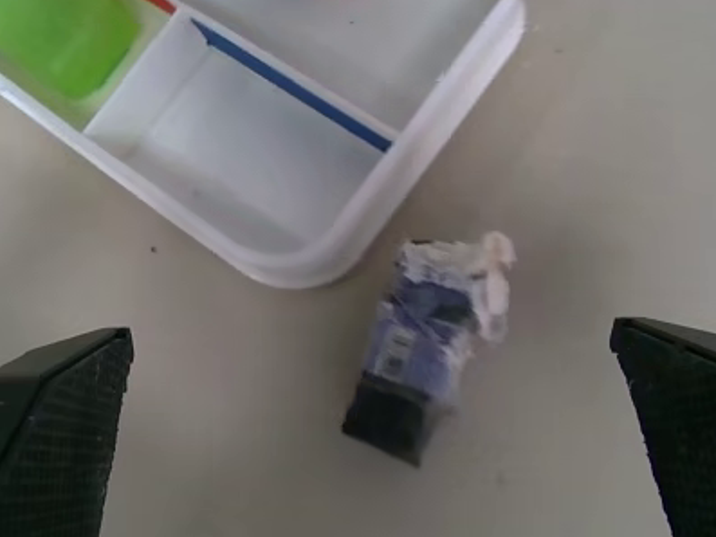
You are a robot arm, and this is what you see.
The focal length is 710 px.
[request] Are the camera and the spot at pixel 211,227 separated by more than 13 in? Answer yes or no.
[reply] no
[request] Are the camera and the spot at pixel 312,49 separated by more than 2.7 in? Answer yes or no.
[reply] yes
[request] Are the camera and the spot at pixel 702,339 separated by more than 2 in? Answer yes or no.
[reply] yes
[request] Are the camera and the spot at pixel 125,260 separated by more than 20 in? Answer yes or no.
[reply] no
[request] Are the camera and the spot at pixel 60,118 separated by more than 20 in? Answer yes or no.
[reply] no
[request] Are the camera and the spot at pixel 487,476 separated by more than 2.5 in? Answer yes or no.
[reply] yes
